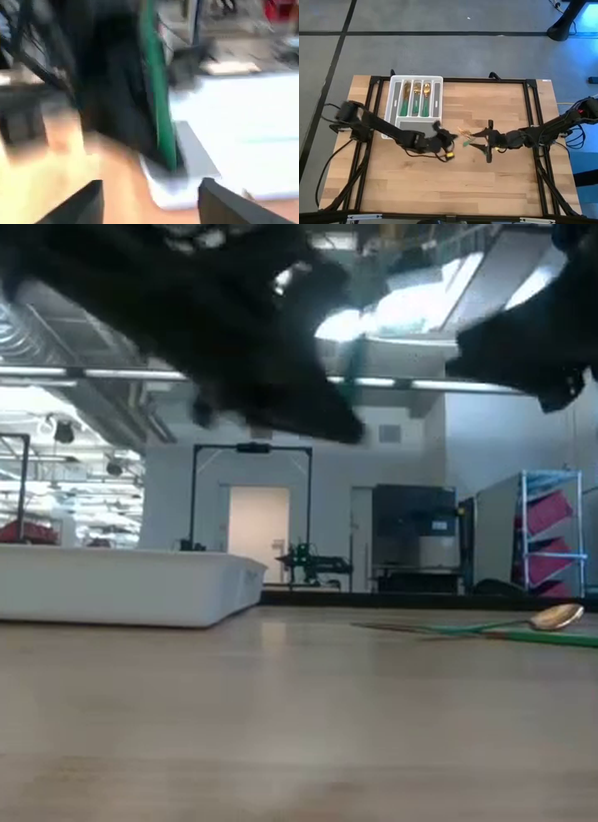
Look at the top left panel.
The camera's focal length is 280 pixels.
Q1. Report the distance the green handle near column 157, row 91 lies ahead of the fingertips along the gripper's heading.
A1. That'd be 0.093 m.

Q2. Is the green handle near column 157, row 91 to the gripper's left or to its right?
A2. Hmm, right.

